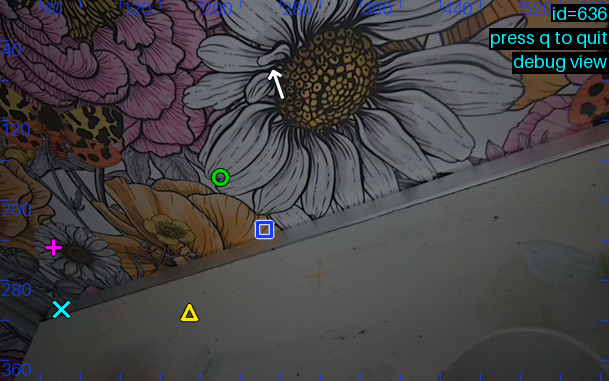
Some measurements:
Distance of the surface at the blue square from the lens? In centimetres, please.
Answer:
59.4 centimeters
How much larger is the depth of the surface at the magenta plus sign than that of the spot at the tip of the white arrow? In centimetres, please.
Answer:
22.8 centimeters
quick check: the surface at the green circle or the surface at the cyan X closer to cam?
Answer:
The surface at the green circle
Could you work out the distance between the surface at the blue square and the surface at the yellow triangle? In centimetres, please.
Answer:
13.2 centimeters
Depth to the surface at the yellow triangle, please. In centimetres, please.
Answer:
55.3 centimeters
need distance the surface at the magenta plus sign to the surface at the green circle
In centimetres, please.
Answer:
31.0 centimeters
